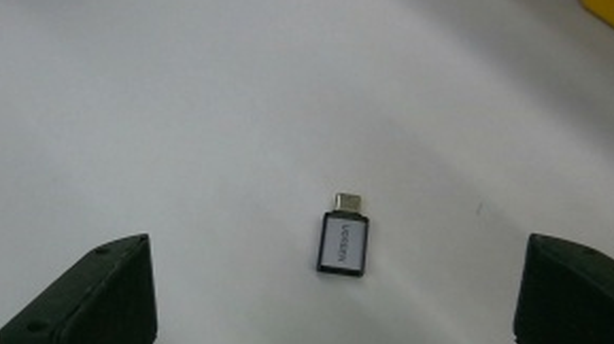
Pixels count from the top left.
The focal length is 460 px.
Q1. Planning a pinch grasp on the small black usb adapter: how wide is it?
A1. I'd put it at 1.3 centimeters.

